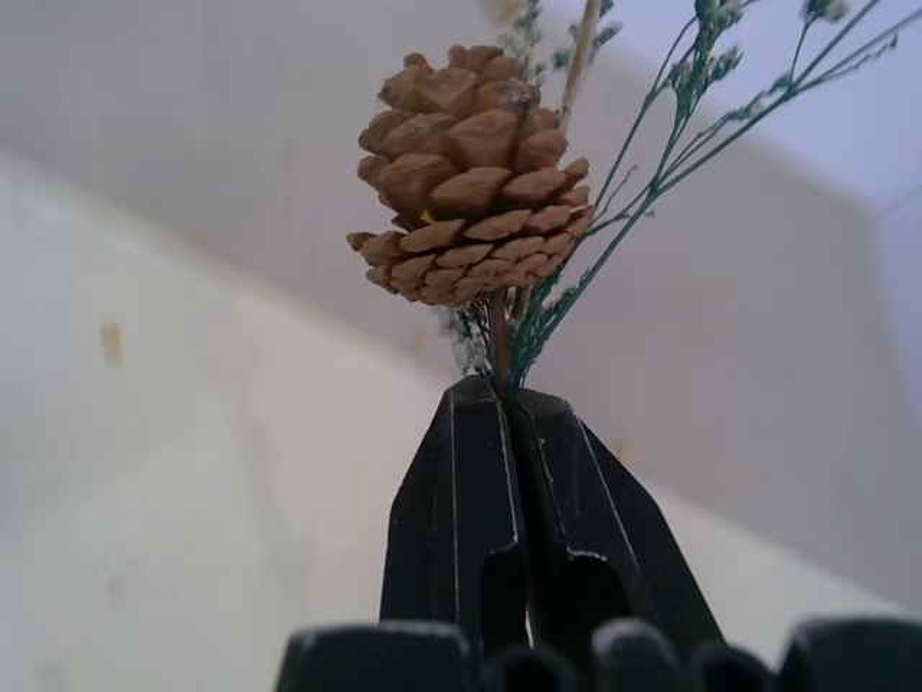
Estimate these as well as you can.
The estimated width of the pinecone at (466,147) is 4 centimetres.
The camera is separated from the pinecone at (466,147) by 8 centimetres.
